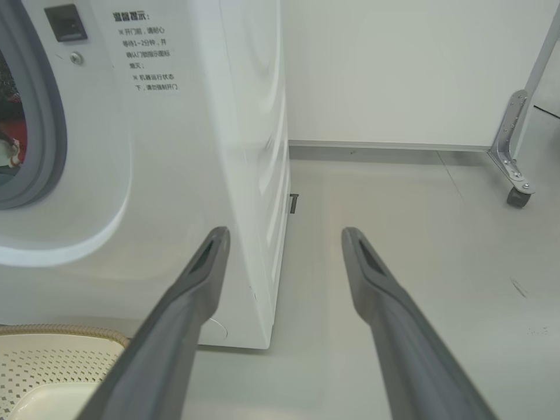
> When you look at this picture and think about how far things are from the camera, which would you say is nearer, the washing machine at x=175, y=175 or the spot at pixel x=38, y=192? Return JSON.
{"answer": "washing machine at x=175, y=175"}
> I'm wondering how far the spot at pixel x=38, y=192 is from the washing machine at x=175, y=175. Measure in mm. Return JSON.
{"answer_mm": 160}
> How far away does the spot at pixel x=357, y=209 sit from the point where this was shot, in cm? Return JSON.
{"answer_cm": 72.6}
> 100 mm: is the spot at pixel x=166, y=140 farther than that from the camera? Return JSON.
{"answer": true}
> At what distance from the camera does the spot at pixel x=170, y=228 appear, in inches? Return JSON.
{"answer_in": 10.8}
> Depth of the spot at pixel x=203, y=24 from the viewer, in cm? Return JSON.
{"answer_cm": 17.9}
